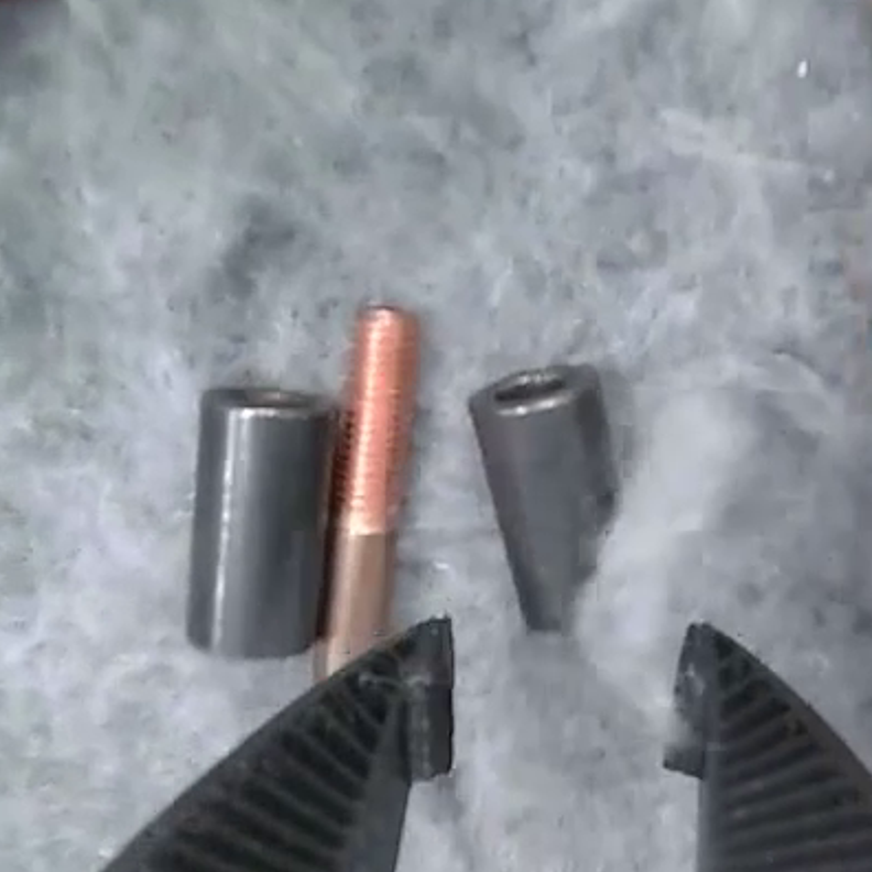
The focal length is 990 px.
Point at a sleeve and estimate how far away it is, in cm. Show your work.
Location: (547, 492)
Endpoints: (528, 371), (583, 585)
Apparent span = √((583 − 528)² + (585 − 371)²) = 221 px
Real span ≈ 3.4 cm
Distance from the camera = focal length × real span / apparent span = 990 × 3.4 / 221 = 15.2 cm
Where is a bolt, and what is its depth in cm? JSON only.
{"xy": [366, 461], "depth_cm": 14.3}
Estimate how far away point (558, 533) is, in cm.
14.6
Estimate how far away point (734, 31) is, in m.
0.137
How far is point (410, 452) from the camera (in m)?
0.148
